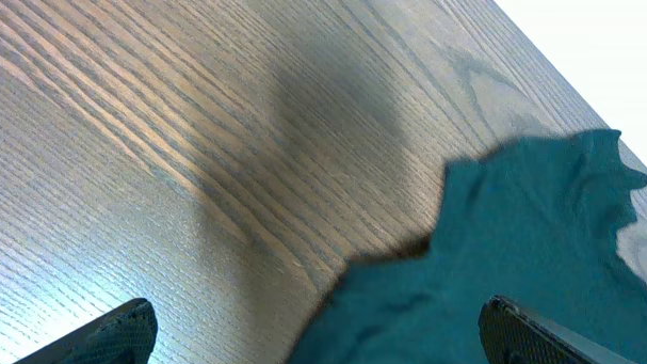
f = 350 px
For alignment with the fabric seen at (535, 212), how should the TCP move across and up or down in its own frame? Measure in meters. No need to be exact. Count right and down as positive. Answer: [0.21, 0.09]
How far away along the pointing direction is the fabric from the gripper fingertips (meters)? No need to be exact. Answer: 0.23
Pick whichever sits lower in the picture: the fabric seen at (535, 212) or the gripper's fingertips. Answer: the gripper's fingertips
